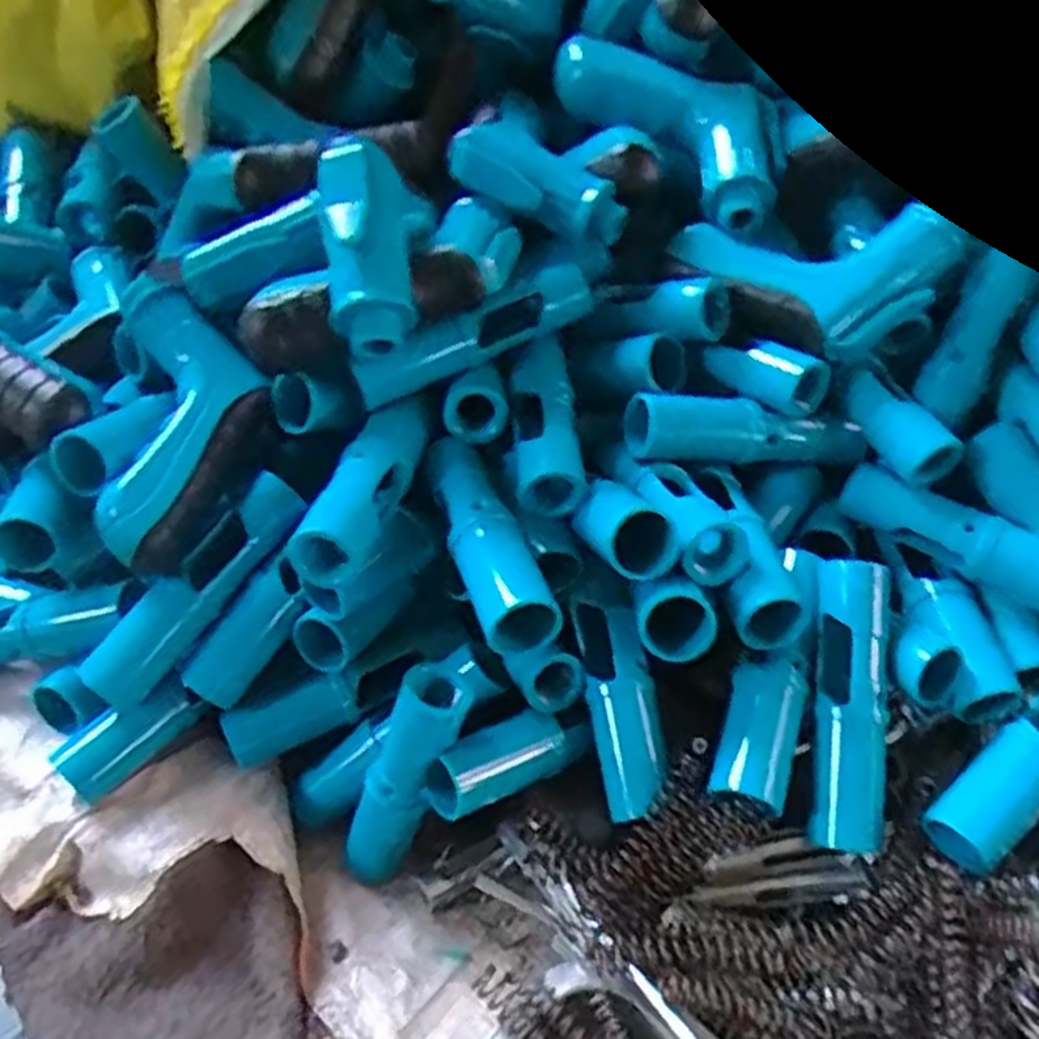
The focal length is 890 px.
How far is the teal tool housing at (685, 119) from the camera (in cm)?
46.4
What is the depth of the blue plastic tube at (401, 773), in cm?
39.5
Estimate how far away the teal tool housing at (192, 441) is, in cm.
41.7
